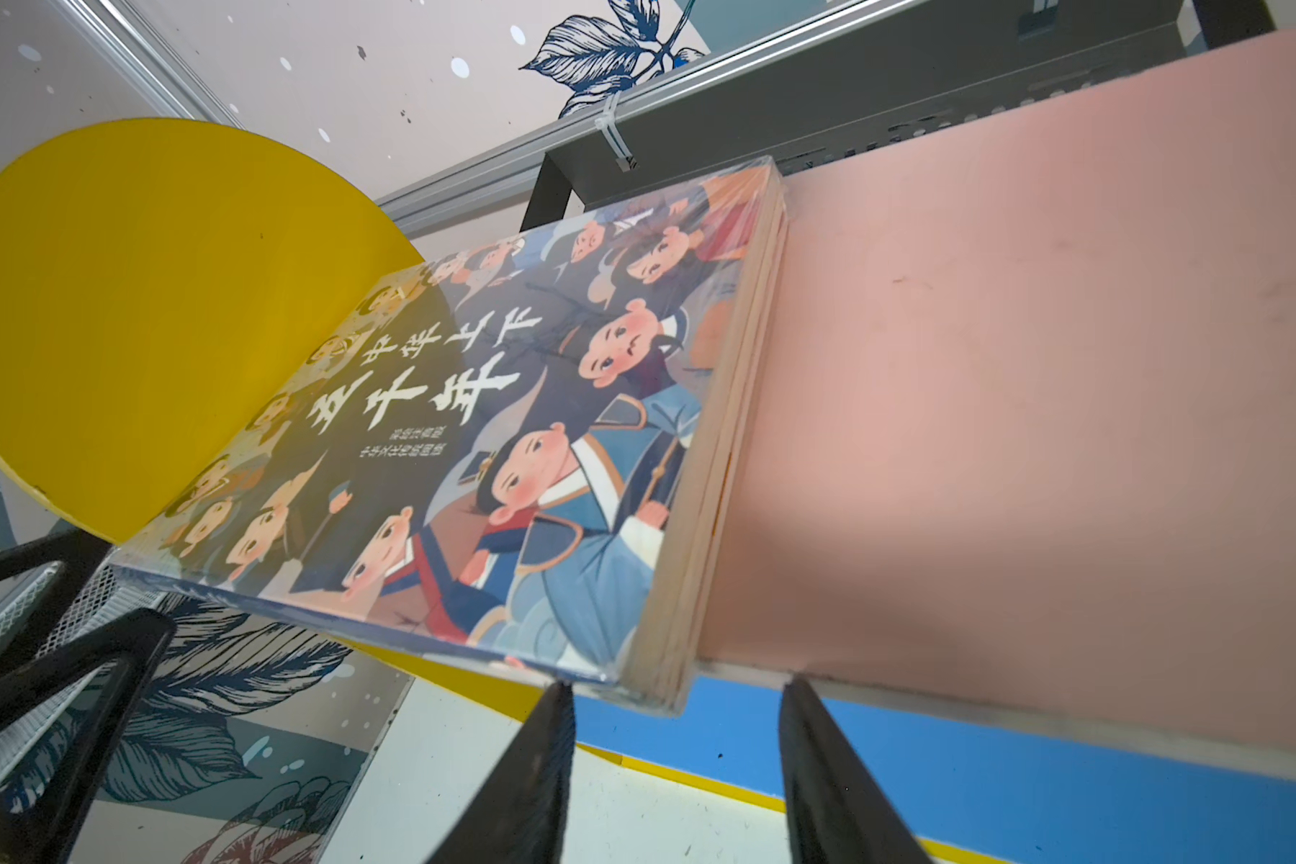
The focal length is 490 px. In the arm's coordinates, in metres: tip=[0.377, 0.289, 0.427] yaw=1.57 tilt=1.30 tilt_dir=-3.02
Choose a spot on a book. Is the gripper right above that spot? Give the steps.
Book: pixel (466, 499)
Spot straight below the gripper: (673, 701)
Error right in the image ~ -0.050 m
Error up in the image ~ 0.047 m
Image right, in the arm's axes = (cos(yaw), sin(yaw)) = (cos(1.57), sin(1.57)) = (0.001, 1.000)
Image up, in the arm's axes = (-sin(yaw), cos(yaw)) = (-1.000, 0.001)
Move = error right * image right + error up * image up = -0.050 * (0.001, 1.000) + 0.047 * (-1.000, 0.001) = (-0.047, -0.050) m
New position = tip + move = (0.377, 0.289) + (-0.047, -0.050) = (0.330, 0.239) m
Length of the move = sqrt((-0.047)**2 + (-0.050)**2) = 0.069 m
Lined up (within 0.02 m)? 0.069 >= 0.02, so no
